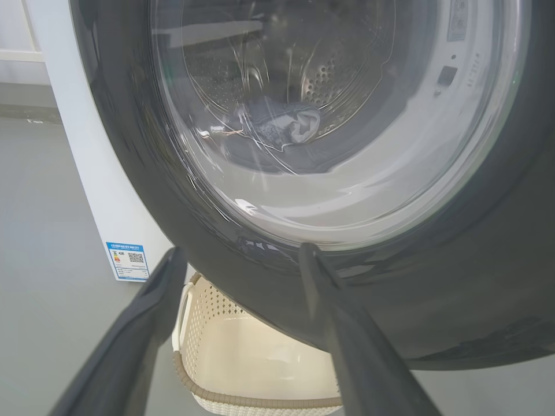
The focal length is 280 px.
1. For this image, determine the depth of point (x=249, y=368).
47.7 cm.
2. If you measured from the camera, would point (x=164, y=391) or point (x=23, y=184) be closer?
Point (x=164, y=391).
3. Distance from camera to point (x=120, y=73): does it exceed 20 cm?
Yes.
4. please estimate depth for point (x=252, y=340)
51.6 cm.
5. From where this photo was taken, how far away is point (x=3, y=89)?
95.9 cm.
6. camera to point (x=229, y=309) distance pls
52.9 cm.
